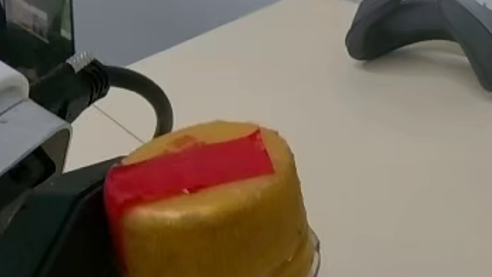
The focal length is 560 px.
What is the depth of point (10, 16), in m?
0.89
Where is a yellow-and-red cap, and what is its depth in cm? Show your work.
Pixel: (210, 222)
Edges: (118, 257), (302, 205)
Size in the image = √((302 − 118)² + (257 − 205)²) = 191 px
Actual size ≈ 2.6 cm
Distance = focal length × actual size ÷ size in the image = 560 × 2.6 ÷ 191 = 7.6 cm
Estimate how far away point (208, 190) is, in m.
0.07
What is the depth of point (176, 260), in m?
0.07
